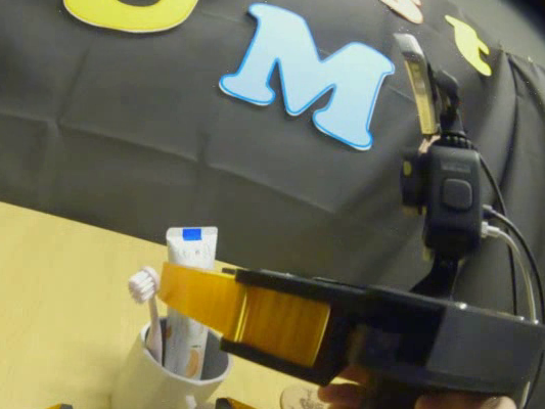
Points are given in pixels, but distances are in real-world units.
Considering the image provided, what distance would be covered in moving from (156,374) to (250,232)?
647 mm

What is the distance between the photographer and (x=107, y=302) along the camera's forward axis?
388mm

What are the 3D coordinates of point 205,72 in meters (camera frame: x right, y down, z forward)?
(-0.125, -0.357, 0.712)

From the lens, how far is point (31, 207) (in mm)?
639

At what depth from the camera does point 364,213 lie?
0.934m

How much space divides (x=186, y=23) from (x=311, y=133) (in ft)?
1.400

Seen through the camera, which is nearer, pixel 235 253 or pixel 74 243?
pixel 74 243

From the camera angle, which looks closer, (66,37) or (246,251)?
(66,37)

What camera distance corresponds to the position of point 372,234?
94.1 cm

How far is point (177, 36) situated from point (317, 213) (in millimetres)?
613

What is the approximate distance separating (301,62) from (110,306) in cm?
76.3

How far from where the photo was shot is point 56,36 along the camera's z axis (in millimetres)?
565

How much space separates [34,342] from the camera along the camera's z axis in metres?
0.245

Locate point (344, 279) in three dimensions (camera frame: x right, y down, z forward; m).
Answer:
(0.228, 0.239, 0.964)

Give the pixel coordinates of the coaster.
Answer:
[304, 408]

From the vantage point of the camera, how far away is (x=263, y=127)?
0.788 metres

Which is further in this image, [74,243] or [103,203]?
[103,203]

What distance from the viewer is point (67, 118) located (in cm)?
62.6
